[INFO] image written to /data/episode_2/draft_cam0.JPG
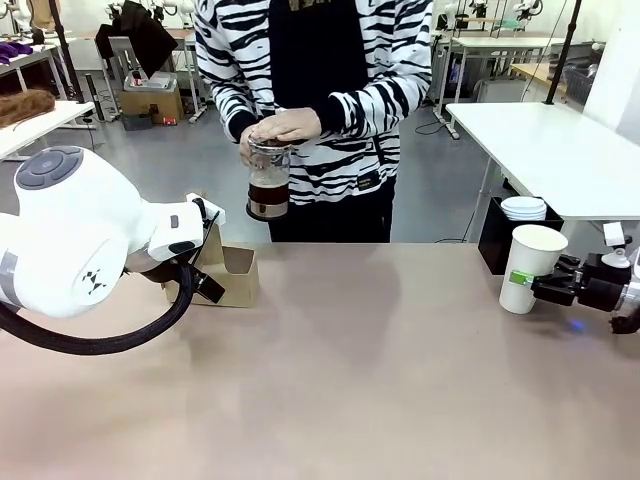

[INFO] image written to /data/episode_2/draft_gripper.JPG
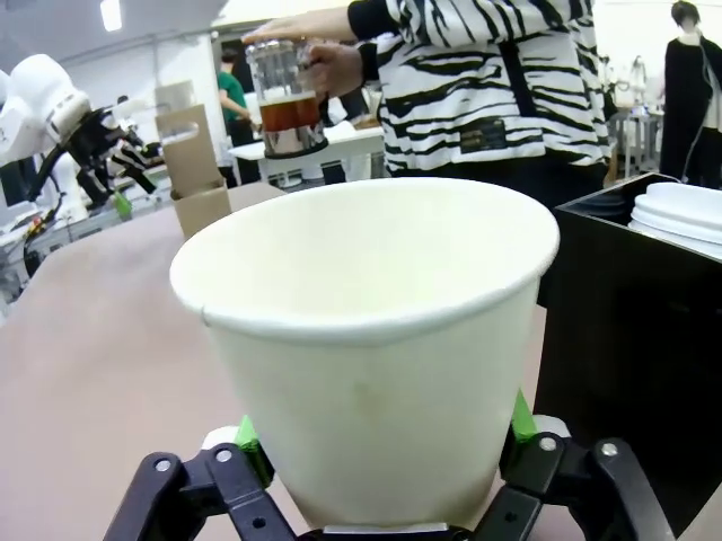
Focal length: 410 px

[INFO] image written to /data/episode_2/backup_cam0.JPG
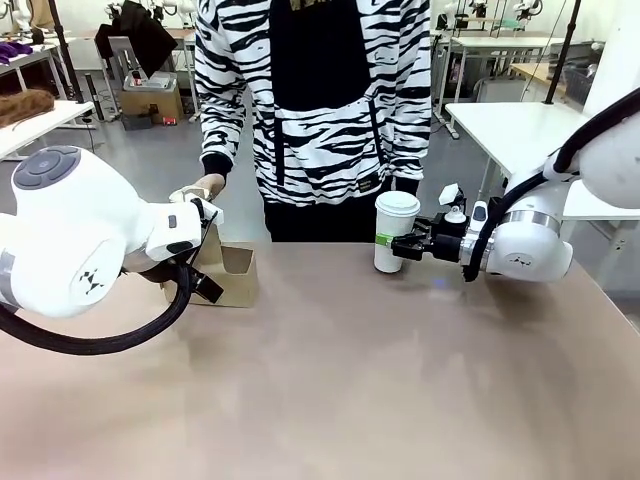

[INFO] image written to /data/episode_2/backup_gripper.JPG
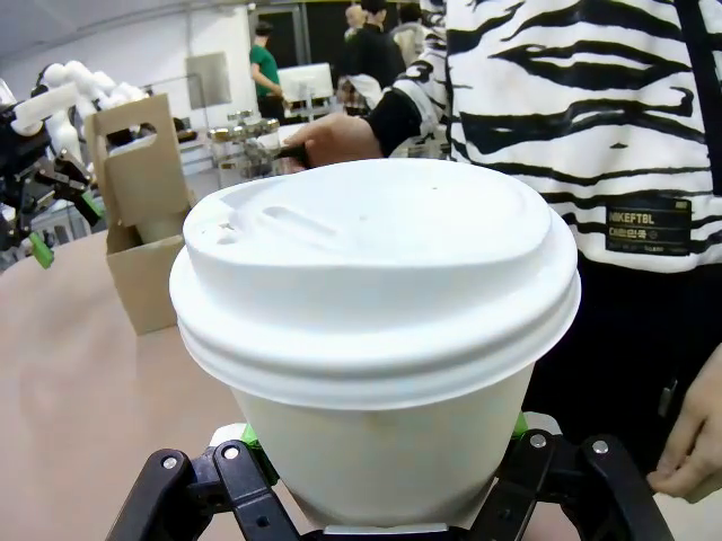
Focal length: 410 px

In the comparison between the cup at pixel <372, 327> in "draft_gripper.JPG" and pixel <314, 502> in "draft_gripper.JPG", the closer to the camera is the cup at pixel <372, 327> in "draft_gripper.JPG".
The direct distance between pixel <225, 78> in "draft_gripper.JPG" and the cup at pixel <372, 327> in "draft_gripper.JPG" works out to 4473 mm.
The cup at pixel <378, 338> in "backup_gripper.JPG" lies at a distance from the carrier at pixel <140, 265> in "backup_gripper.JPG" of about 353 mm.
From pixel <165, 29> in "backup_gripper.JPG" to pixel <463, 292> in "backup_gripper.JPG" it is 6079 mm.
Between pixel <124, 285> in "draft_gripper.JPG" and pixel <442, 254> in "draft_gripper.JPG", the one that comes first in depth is pixel <442, 254> in "draft_gripper.JPG".
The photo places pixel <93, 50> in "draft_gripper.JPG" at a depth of 4147 mm.
